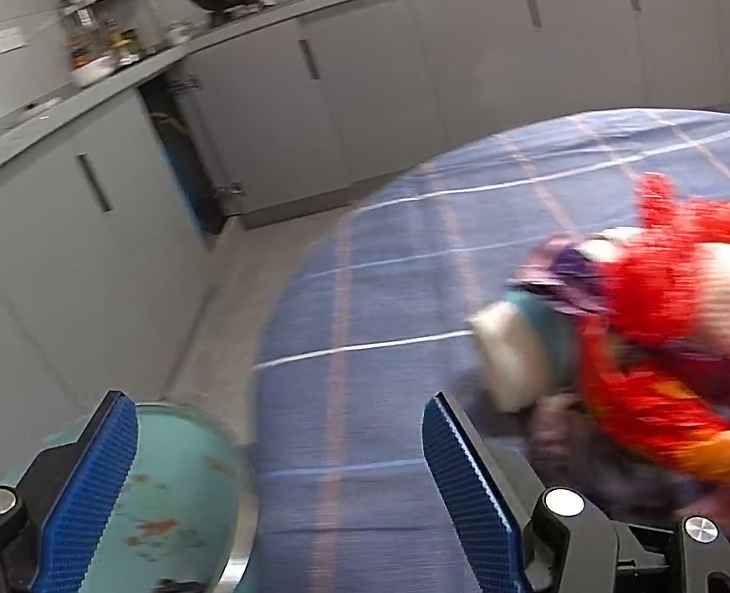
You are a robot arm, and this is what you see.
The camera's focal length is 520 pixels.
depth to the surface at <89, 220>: 99.3 centimeters
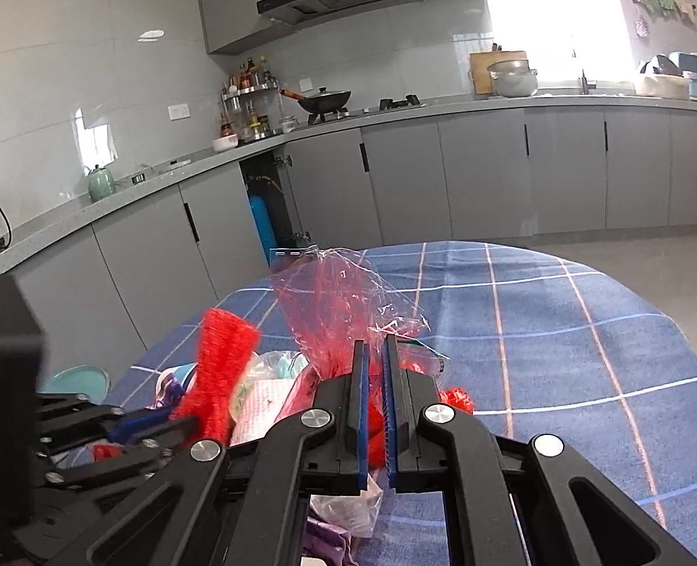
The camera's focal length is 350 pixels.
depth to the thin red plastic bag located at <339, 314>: 13.1 centimeters
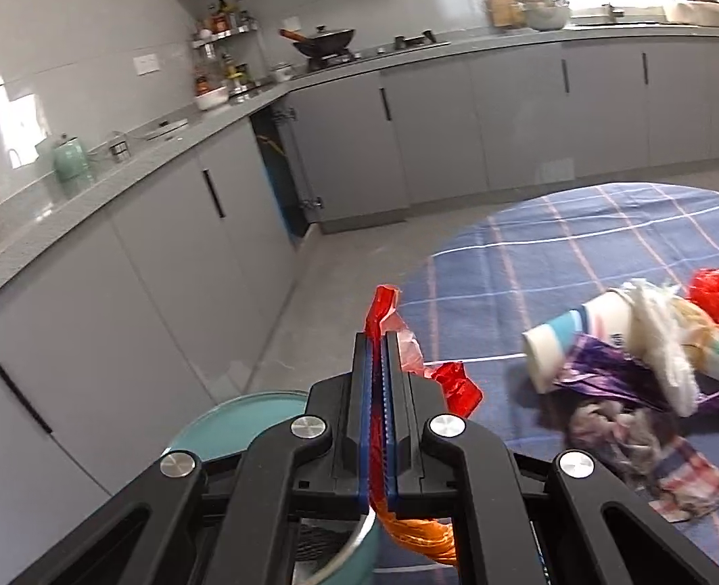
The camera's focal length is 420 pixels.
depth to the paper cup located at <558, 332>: 28.7 centimeters
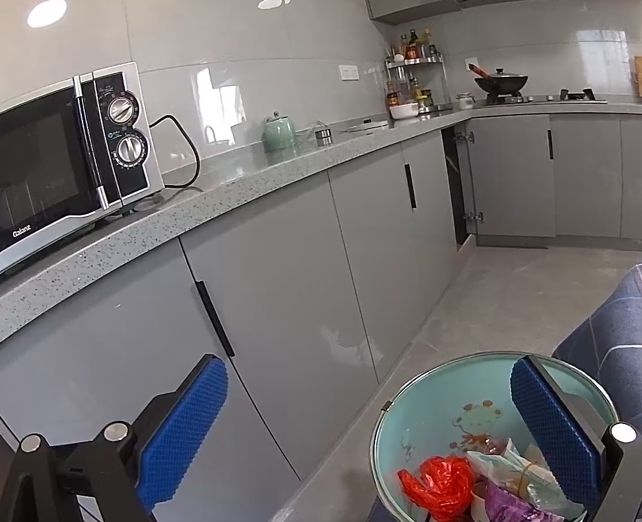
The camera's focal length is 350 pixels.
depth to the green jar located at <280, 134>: 128.7 centimeters
